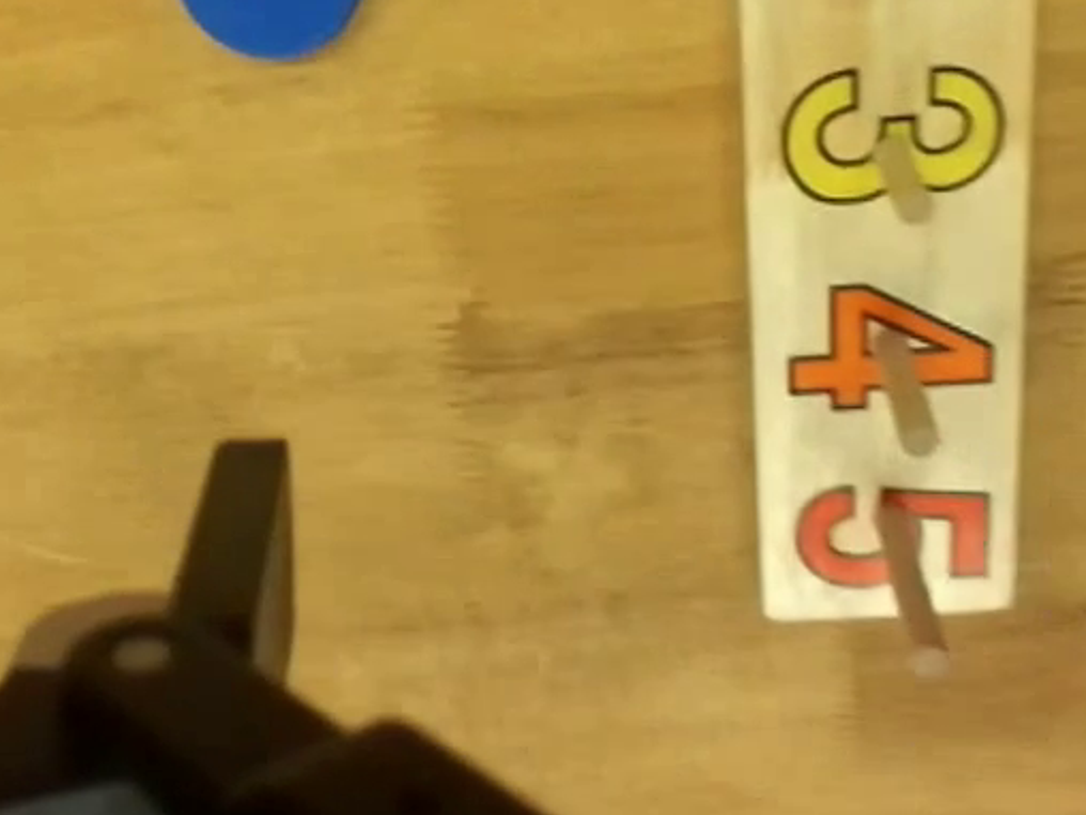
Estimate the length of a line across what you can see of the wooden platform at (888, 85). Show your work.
Real span ≈ 5.6 cm
Endpoints: (740, 85), (1033, 85)
Span in the image = 1033 − 740 = 293 px
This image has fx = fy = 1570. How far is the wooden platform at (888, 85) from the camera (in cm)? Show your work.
Depth = focal length × real span ÷ span in the image = 1570 × 5.6 ÷ 293 = 30.0 cm
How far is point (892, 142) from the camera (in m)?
0.31
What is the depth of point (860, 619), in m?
0.36
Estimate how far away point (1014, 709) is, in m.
0.37
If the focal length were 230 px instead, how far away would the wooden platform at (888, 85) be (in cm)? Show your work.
Depth = focal length × real span ÷ span in the image = 230 × 5.6 ÷ 293 = 4.4 cm
